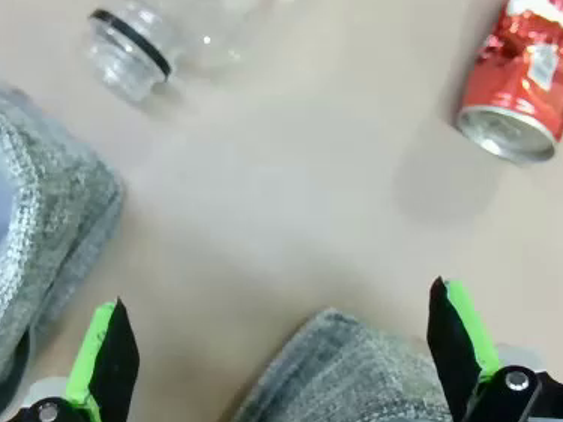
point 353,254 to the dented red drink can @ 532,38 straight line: 136 mm
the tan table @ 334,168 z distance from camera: 259 mm
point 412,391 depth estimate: 158 mm
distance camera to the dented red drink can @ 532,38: 234 mm
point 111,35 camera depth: 198 mm
